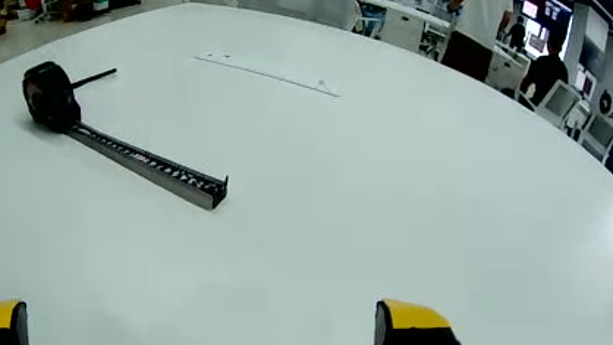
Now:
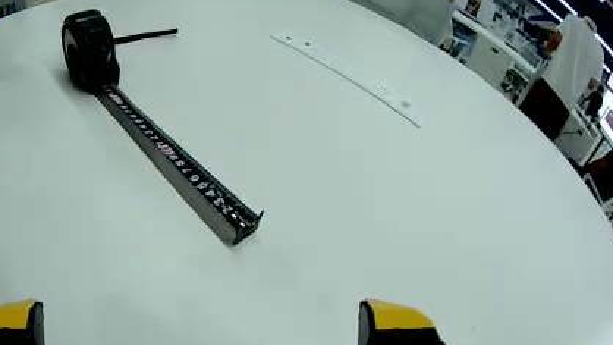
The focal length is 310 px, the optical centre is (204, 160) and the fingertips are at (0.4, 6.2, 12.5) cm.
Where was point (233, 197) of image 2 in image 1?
[202, 175]
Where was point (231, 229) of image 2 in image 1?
[208, 198]
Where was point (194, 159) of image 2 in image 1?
[162, 157]
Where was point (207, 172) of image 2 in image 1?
[175, 164]
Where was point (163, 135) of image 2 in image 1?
[132, 148]
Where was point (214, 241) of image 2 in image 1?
[195, 209]
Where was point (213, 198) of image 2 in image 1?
[187, 180]
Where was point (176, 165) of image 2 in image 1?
[150, 165]
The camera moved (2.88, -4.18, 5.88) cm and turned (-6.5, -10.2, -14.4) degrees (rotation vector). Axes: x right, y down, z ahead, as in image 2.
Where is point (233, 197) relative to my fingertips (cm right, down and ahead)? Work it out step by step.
Match in image 1: (202, 175)
Lens distortion: small
Corrected for the turn = (202, 175) rotated by (6.5, 10.2, 14.4) degrees = (258, 146)
Parallax in y = 146 - 197 = -51 px
Pixels from centre = 146 - 160 = -14 px
Depth = (focal length × move down - pixels from centre × move ahead) / parallax = (310 × (-4.18) - (-14) × 5.88) / (-51) = (-1295.8 - (-82.32)) / (-51) = -1213.48 / (-51) = 23.8 cm
Right of the camera = (x - centre x) × depth / focal length = (233 - 204) × 23.8 / 310 = 2.2 cm
Down from the camera = (y - centre y) × depth / focal length = (197 - 160) × 23.8 / 310 = 2.8 cm
From the fingertips = (right, down, depth) - fingertips = (2.2, 2.8, 23.8) - (0.4, 6.2, 12.5) = (1.8, -3.4, 11.3) cm
Between the fingers? no
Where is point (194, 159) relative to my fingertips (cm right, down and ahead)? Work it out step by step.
Match in image 1: (162, 157)
Lens distortion: small
Corrected for the turn = (162, 157) rotated by (6.5, 10.2, 14.4) degrees = (223, 119)
Parallax in y = 119 - 159 = -40 px
Pixels from centre = 119 - 160 = -41 px
Depth = (focal length × move down - pixels from centre × move ahead) / parallax = (310 × (-4.18) - (-41) × 5.88) / (-40) = (-1295.8 - (-241.08)) / (-40) = -1054.72 / (-40) = 26.4 cm
Right of the camera = (x - centre x) × depth / focal length = (194 - 204) × 26.4 / 310 = -0.9 cm
Down from the camera = (y - centre y) × depth / focal length = (159 - 160) × 26.4 / 310 = -0.1 cm
From the fingertips = (right, down, depth) - fingertips = (-0.9, -0.1, 26.4) - (0.4, 6.2, 12.5) = (-1.3, -6.3, 13.9) cm
Between the fingers? no
